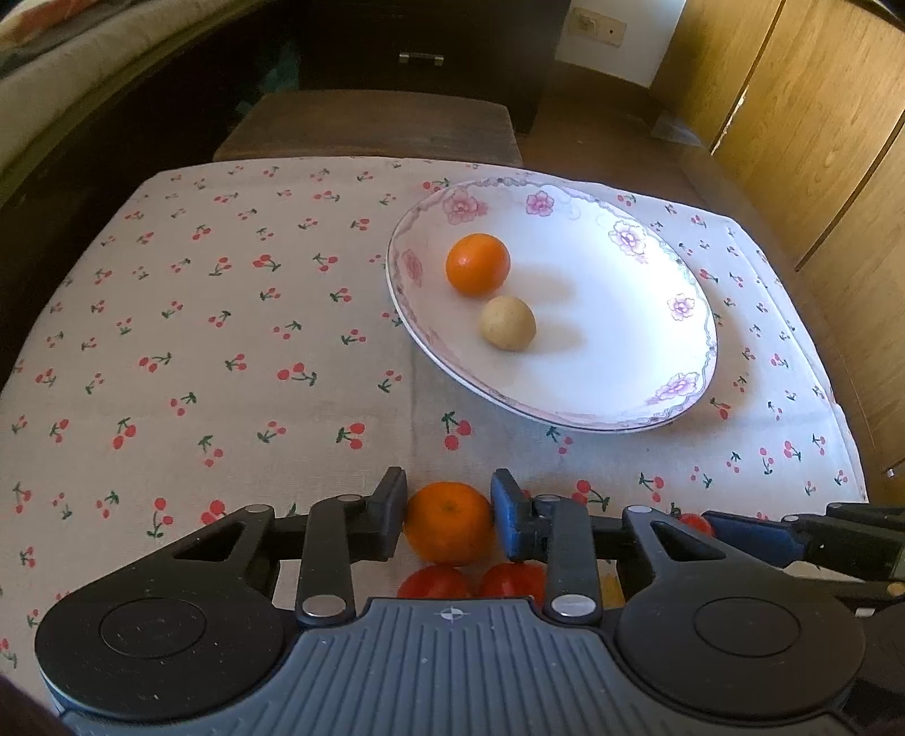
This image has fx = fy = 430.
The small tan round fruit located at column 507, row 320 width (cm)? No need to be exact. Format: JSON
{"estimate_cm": 3}
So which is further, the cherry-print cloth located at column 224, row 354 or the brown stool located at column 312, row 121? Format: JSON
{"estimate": "brown stool"}
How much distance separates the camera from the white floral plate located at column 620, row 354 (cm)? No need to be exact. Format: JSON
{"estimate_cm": 22}
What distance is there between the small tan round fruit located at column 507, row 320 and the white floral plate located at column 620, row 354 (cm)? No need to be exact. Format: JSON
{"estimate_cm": 7}
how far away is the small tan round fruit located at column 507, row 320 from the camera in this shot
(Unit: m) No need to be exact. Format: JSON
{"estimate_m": 0.19}
